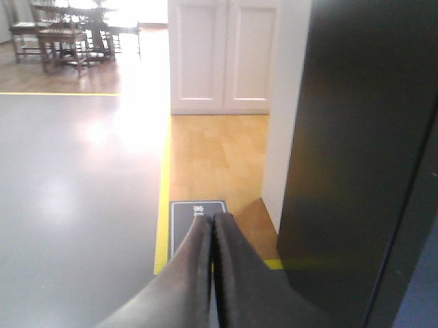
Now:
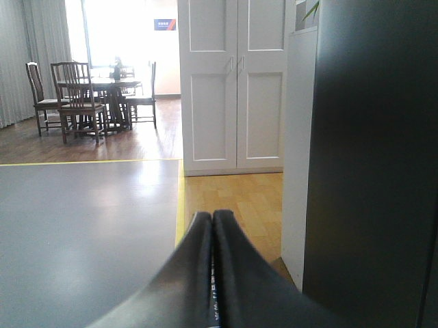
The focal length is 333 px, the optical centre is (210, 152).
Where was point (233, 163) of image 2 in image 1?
[220, 103]
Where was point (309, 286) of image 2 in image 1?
[285, 226]
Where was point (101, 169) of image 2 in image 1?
[84, 103]
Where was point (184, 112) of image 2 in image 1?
[171, 46]
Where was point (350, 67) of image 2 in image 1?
[350, 17]
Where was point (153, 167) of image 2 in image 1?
[138, 102]
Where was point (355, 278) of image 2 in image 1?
[329, 223]
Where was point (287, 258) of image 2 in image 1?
[266, 199]
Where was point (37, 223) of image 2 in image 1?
[21, 155]
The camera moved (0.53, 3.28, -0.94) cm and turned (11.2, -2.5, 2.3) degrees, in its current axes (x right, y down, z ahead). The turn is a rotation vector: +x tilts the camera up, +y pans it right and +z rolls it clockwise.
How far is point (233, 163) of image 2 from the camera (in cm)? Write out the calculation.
In image 1: (220, 103)
Lens distortion: small
Without the rotation = (220, 103) rotated by (-11.2, 2.5, -2.3) degrees = (234, 168)
Disparity in y = 168 - 163 = 5 px, too small to triangulate
Depth ≈ 255.6 cm
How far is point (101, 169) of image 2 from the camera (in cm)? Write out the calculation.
In image 1: (84, 103)
Lens distortion: small
Without the rotation = (84, 103) rotated by (-11.2, 2.5, -2.3) degrees = (101, 173)
Disparity in y = 173 - 169 = 4 px, too small to triangulate
Depth ≈ 296.2 cm
